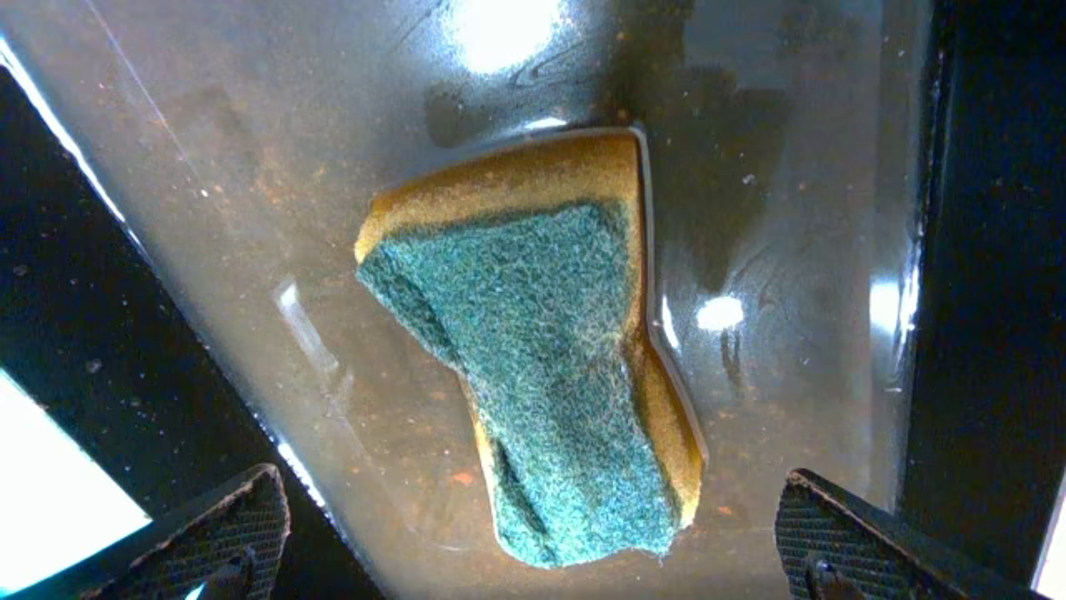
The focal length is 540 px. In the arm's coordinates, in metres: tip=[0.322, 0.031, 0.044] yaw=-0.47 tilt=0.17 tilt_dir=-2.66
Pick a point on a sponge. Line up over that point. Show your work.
Sponge: pixel (533, 334)
Going straight down, the gripper lands at: (536, 426)
Offset right in the picture ≈ 0.000 m
Offset up in the picture ≈ 0.022 m
Picture right, in the arm's axes = (cos(yaw), sin(yaw)) = (cos(-0.47), sin(-0.47)) = (0.892, -0.453)
Picture up, in the arm's axes = (-sin(yaw), cos(yaw)) = (0.453, 0.892)
Move = offset right · picture right + offset up · picture up = 0.000 · (0.892, -0.453) + 0.022 · (0.453, 0.892) = (0.010, 0.020) m
New position = tip + move = (0.322, 0.031) + (0.010, 0.020) = (0.332, 0.051) m
Length of the move = √(0.010² + 0.020²) = 0.022 m
Lined up before the move (within 0.02 m)? 0.022 ≥ 0.02, so no
